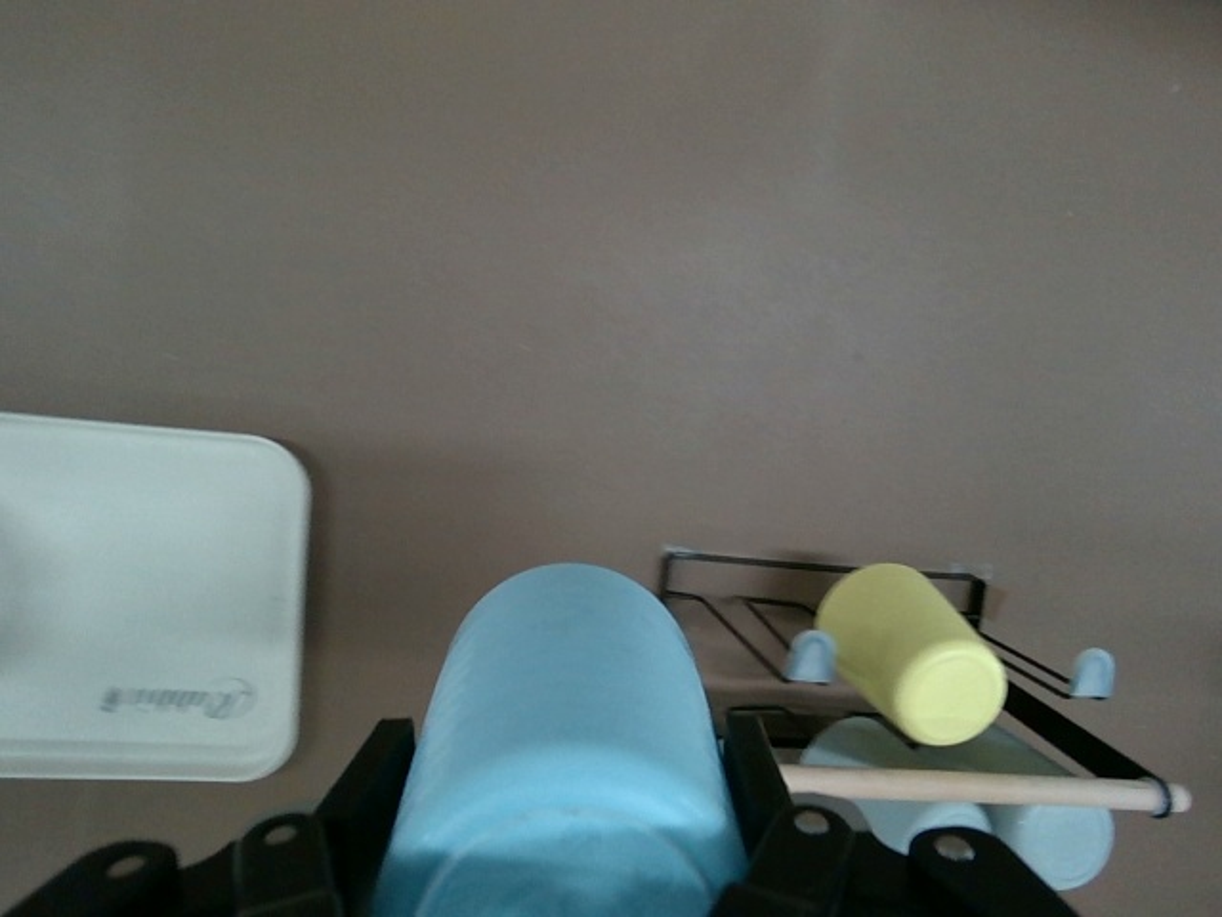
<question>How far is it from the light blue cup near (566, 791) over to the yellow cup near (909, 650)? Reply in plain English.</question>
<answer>The 3D distance between the light blue cup near (566, 791) and the yellow cup near (909, 650) comes to 29.6 cm.</answer>
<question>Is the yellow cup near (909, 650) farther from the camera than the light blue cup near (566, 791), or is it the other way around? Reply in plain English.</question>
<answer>From the camera's viewpoint, the farther of the yellow cup near (909, 650) and the light blue cup near (566, 791) is the yellow cup.</answer>
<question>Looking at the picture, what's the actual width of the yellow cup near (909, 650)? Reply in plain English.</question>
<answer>Width-wise, the yellow cup near (909, 650) comes in at 6.5 cm.</answer>
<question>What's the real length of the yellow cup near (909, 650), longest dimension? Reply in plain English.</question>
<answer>The estimated length of the yellow cup near (909, 650) is 10.2 cm.</answer>
